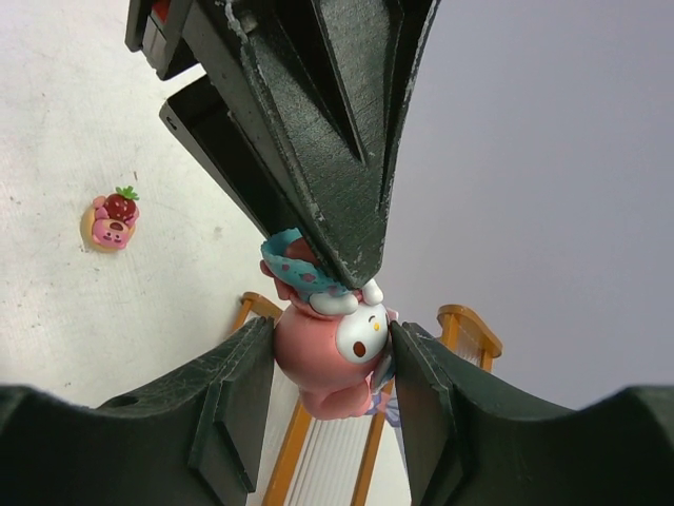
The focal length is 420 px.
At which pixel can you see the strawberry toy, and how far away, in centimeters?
(111,219), 44.9 centimeters

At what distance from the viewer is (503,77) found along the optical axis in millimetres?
574

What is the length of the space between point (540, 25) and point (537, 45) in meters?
0.024

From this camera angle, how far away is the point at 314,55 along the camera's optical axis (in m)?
0.092

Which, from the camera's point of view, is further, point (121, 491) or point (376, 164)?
point (376, 164)

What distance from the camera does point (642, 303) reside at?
517 millimetres

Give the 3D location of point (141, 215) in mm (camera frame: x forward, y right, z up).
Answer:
(511, -239, 44)

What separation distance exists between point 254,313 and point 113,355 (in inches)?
7.71

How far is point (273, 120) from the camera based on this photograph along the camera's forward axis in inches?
3.58

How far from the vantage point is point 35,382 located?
1.334 ft

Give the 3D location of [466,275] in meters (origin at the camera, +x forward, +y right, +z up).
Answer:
(0.668, 0.212, -0.039)

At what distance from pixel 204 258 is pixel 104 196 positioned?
0.144 metres

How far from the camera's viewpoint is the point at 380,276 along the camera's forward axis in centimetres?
78.2

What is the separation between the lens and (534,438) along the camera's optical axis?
4.9cm

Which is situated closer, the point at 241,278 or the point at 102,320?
the point at 102,320

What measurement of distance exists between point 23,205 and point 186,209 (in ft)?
0.594

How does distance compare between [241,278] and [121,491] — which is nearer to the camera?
[121,491]

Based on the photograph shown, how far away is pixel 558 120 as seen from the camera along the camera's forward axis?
54.0 cm
